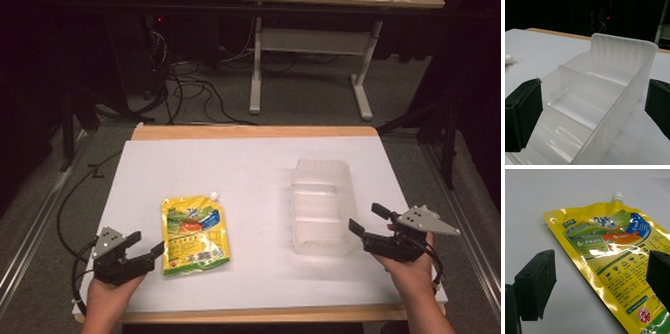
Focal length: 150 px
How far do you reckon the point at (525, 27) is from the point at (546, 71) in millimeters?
1058 mm
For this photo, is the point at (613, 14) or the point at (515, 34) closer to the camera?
The point at (515, 34)
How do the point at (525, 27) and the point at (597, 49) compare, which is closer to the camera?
The point at (597, 49)
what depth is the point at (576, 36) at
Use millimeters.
560 mm
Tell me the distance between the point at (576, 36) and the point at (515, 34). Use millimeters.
251 mm
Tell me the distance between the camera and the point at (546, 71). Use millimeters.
355 mm
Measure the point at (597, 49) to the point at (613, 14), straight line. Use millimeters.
1836 mm
